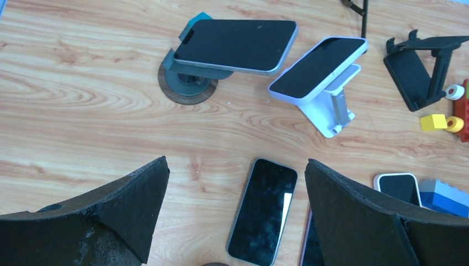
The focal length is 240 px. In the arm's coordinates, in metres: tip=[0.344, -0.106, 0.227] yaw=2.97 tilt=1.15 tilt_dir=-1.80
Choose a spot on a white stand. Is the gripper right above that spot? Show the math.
White stand: at (332, 114)
Going straight down, the gripper lands at: (216, 183)
Error right in the image: about 0.186 m
Error up in the image: about 0.115 m
Image right, in the arm's axes = (cos(yaw), sin(yaw)) = (cos(2.97), sin(2.97)) = (-0.985, 0.171)
Image up, in the arm's axes = (-sin(yaw), cos(yaw)) = (-0.171, -0.985)
Move = error right * image right + error up * image up = 0.186 * (-0.985, 0.171) + 0.115 * (-0.171, -0.985) = (-0.203, -0.081) m
New position = tip + move = (0.344, -0.106) + (-0.203, -0.081) = (0.141, -0.187) m
Length of the move = sqrt((-0.203)^2 + (-0.081)^2) = 0.219 m
Lined up (within 0.02 m)? 0.219 >= 0.02, so no
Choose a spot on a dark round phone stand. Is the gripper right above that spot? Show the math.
Dark round phone stand: at (185, 83)
Going straight down, the gripper lands at: (216, 183)
Error right in the image: about -0.055 m
Error up in the image: about 0.149 m
Image right, in the arm's axes = (cos(yaw), sin(yaw)) = (cos(2.97), sin(2.97)) = (-0.985, 0.171)
Image up, in the arm's axes = (-sin(yaw), cos(yaw)) = (-0.171, -0.985)
Move = error right * image right + error up * image up = -0.055 * (-0.985, 0.171) + 0.149 * (-0.171, -0.985) = (0.029, -0.156) m
New position = tip + move = (0.344, -0.106) + (0.029, -0.156) = (0.373, -0.262) m
Length of the move = sqrt(0.029^2 + (-0.156)^2) = 0.159 m
Lined up (within 0.02 m)? 0.159 >= 0.02, so no
